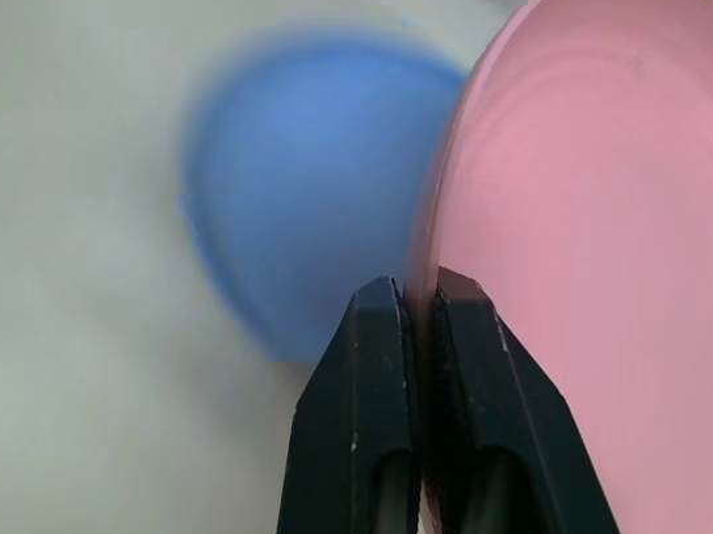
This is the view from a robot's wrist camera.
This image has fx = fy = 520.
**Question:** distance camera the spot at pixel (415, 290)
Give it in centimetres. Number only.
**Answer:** 8.2

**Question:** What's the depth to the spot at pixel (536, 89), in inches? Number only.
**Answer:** 5.2

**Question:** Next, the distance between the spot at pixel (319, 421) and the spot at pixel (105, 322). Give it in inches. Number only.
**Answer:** 6.0

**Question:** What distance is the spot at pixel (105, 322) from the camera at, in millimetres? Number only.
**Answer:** 188

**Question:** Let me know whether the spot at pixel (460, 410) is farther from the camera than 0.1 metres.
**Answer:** no

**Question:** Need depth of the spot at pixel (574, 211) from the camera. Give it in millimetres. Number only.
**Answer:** 143

